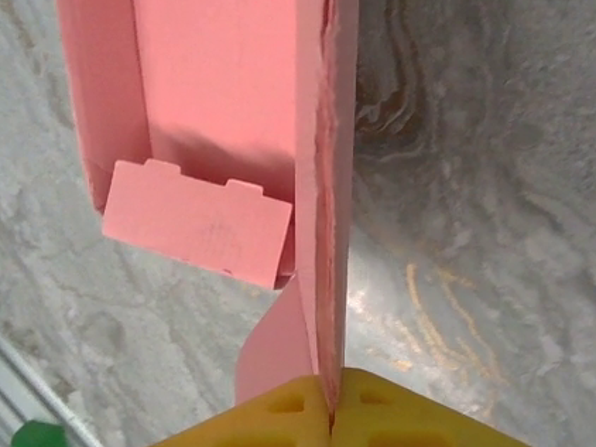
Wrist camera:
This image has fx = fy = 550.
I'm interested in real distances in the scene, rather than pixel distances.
> Quick check: how far is the point at [376, 91] from the point at [201, 57]?
The actual distance between the point at [376, 91] and the point at [201, 57] is close to 8.3 cm.
> depth from camera for the point at [191, 418]
Along the camera's viewing axis, the point at [191, 418] is 33.4 cm out.
> What's the camera's distance to the point at [19, 211]?
The estimated depth of the point at [19, 211] from the camera is 36.0 cm.
> Depth comparison between the point at [228, 320] and the point at [376, 91]: which is farther?
Of the two, the point at [228, 320] and the point at [376, 91], the farther is the point at [228, 320].
> The point at [456, 433]: less than 11 cm from camera? Return a boolean.
True
